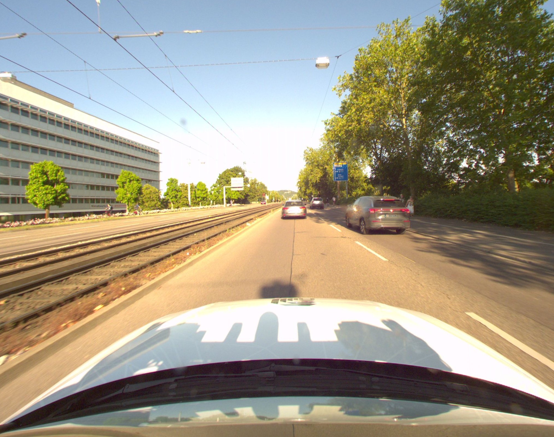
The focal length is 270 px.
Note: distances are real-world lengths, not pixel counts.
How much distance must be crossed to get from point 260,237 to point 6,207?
63521mm

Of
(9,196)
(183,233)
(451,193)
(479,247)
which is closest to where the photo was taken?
(479,247)

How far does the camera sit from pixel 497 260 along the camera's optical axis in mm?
6318

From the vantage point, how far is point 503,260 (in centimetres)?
635

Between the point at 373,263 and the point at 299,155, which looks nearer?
the point at 373,263

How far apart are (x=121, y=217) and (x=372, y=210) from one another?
107 ft

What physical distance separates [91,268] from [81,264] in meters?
0.80

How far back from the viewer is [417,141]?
2398 centimetres

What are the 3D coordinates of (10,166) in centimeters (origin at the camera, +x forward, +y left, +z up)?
(5162, 4950, 976)

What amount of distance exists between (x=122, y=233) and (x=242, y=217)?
11592 millimetres

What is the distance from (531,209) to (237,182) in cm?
7039

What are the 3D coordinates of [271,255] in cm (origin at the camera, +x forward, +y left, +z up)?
(717, 11, -96)

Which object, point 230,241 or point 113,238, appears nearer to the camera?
point 230,241

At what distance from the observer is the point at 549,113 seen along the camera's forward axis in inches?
521

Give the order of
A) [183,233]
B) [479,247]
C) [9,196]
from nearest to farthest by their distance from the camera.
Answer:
[479,247]
[183,233]
[9,196]

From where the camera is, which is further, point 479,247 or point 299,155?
point 299,155

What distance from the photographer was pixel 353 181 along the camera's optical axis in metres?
66.1

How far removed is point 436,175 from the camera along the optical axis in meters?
19.5

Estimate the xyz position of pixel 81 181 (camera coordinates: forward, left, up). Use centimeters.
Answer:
(6717, 4765, 920)

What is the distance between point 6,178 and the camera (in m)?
51.0

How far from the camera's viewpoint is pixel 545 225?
32.4 ft

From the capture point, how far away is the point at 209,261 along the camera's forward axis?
6.73 m

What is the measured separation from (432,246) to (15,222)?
3610 cm
